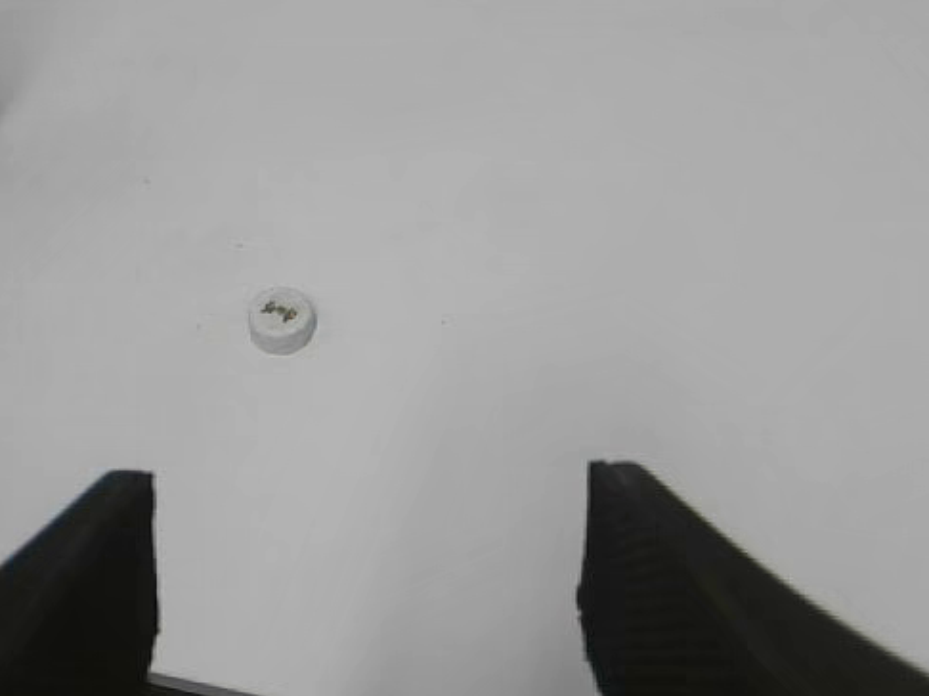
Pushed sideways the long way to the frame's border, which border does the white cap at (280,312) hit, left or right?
right
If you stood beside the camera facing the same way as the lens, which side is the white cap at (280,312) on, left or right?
left
